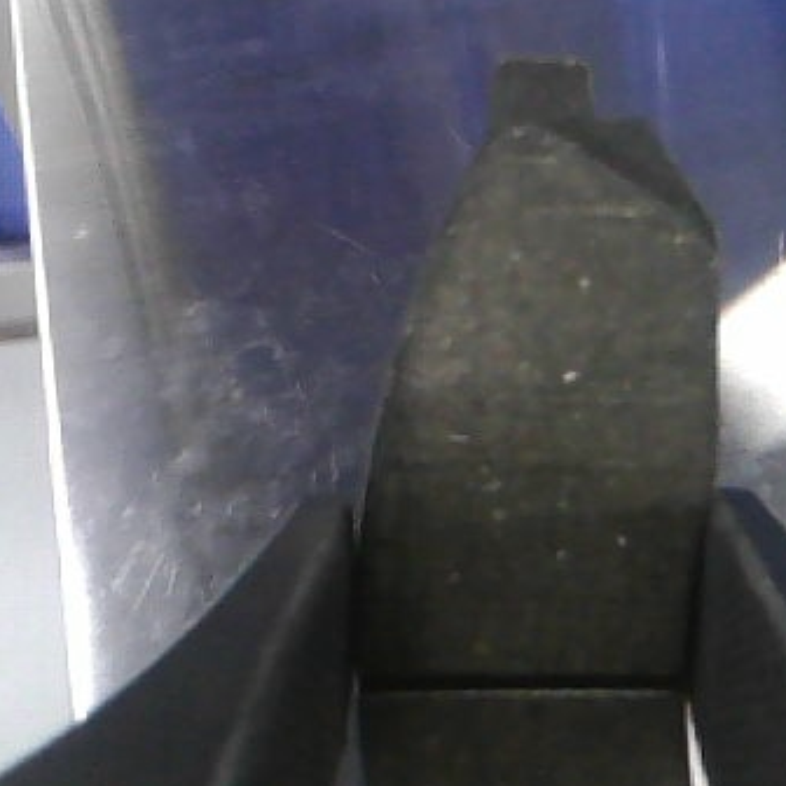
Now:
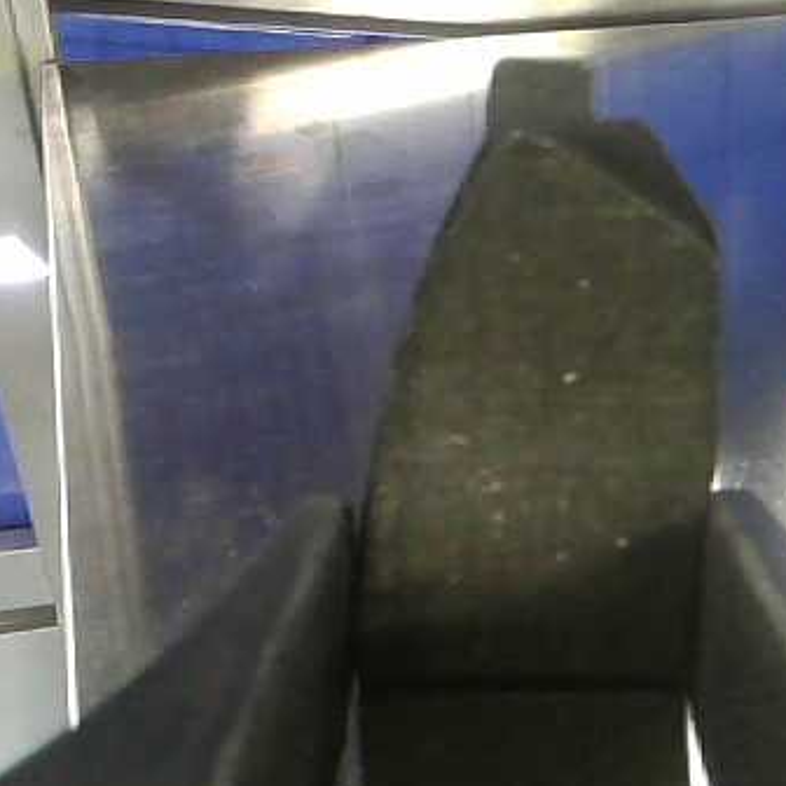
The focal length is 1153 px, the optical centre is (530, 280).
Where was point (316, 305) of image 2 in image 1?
[329, 76]
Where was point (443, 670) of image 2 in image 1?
moved
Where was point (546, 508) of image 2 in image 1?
moved
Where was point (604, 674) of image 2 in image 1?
moved
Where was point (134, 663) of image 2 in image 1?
[130, 525]
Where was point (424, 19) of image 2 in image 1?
out of view
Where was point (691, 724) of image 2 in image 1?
moved
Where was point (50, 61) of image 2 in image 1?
out of view
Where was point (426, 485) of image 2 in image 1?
moved
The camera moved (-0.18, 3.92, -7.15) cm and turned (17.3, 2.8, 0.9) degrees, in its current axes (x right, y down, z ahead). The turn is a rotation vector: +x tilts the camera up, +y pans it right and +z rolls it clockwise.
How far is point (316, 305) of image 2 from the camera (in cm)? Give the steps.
In image 1: (329, 76)
Lens distortion: small
Corrected for the turn = (329, 76) rotated by (-17.3, -2.8, -0.9) degrees = (271, 430)
Shift in y = 430 − 305 = 125 px
Pixels from centre = 430 − 280 = 150 px
Depth = (focal length × move down − pixels from centre × move ahead) ÷ shift = (1153 × 3.92 − 150 × (-7.15)) ÷ 125 = (4519.76 − (-1072.5)) ÷ 125 = 5592.26 ÷ 125 = 44.7 cm
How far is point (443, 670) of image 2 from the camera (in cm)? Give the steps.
In image 1: it moved, so can't triangulate
Estimated depth ≈ 11.7 cm
